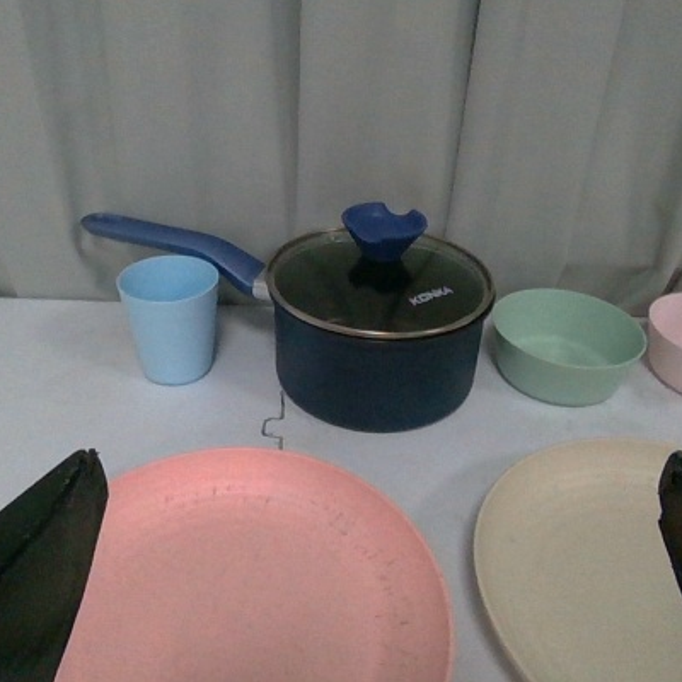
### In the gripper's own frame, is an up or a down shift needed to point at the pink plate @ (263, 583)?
Down

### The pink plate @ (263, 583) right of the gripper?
No

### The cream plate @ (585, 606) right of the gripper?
Yes

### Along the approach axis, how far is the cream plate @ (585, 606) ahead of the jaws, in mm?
165 mm

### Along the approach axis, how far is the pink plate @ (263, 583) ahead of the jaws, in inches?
7.1 in

